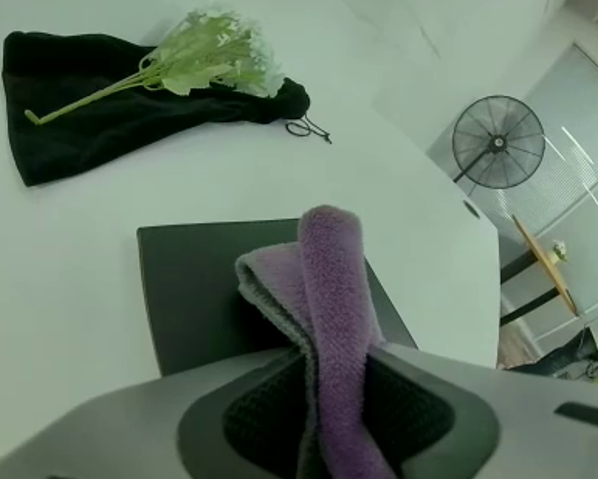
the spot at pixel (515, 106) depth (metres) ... 1.23
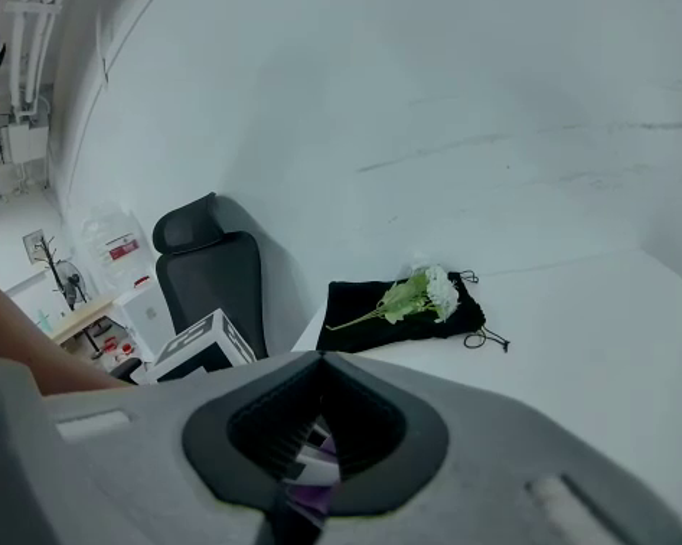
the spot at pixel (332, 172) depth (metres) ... 0.49
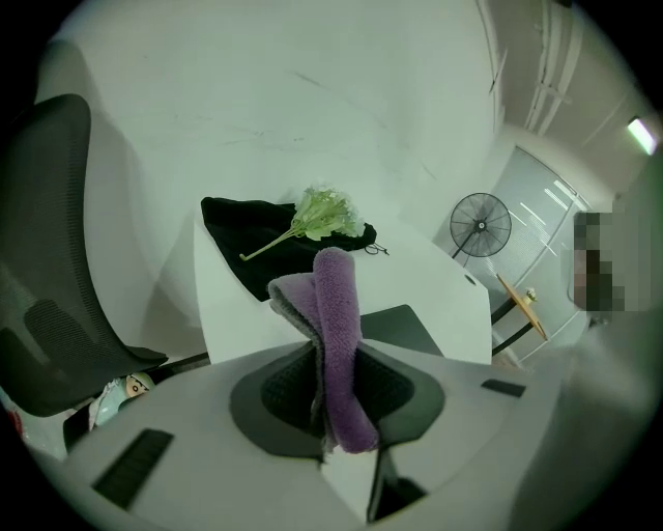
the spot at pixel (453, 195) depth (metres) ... 1.30
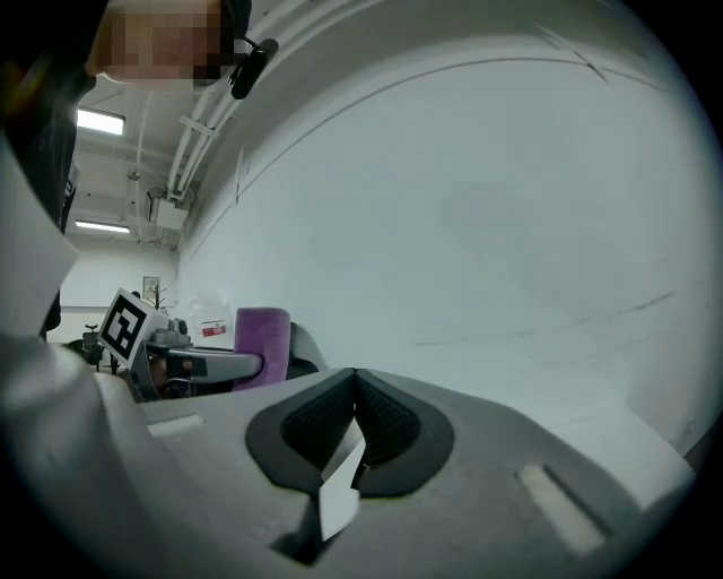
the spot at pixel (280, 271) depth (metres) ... 0.76
